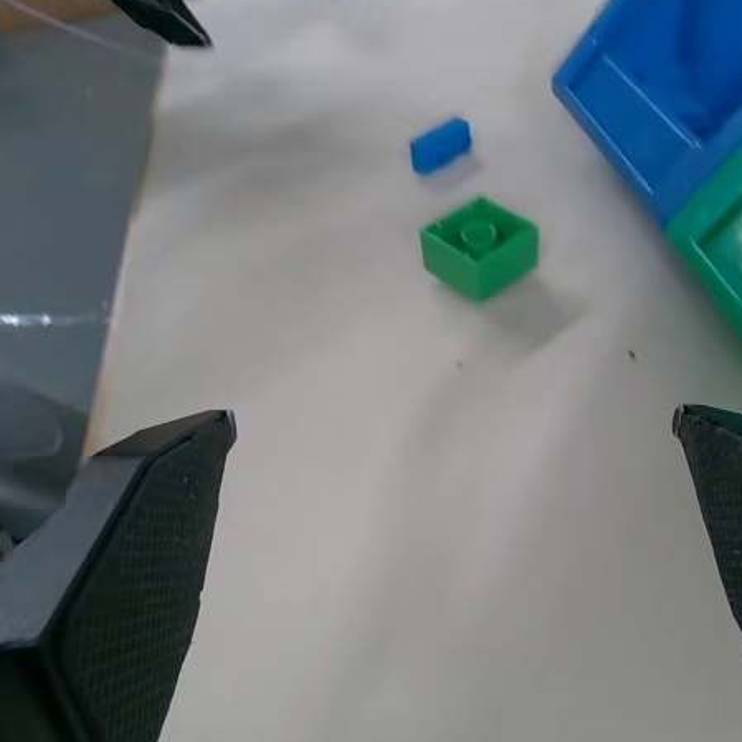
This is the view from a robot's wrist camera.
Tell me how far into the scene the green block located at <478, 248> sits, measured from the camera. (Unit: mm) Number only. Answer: 240
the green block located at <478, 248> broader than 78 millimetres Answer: no
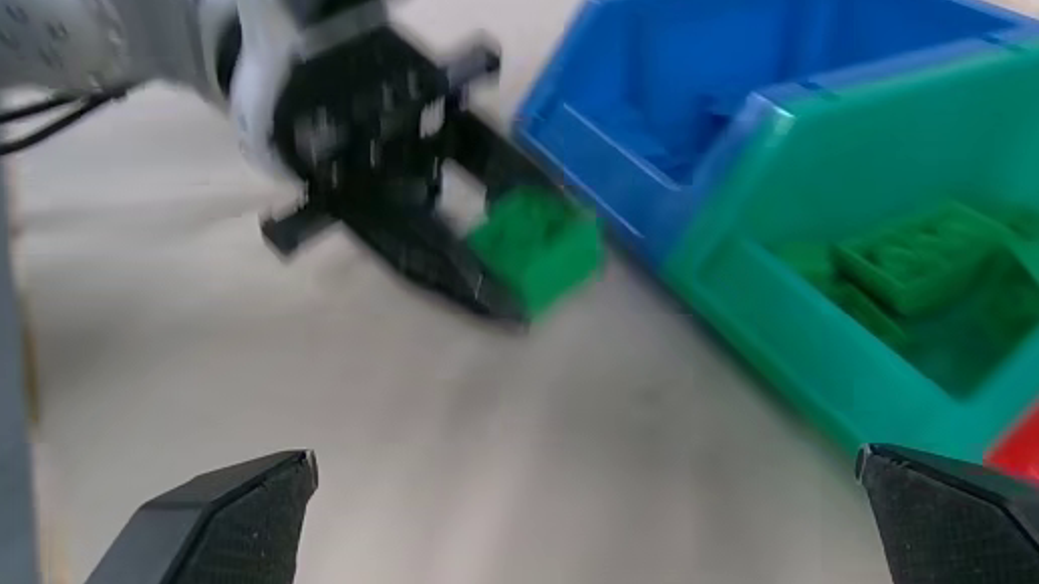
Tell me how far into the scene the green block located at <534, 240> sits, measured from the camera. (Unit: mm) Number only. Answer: 246
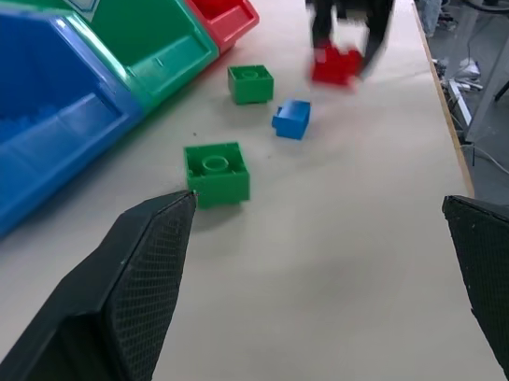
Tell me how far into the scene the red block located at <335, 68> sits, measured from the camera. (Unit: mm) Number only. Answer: 304
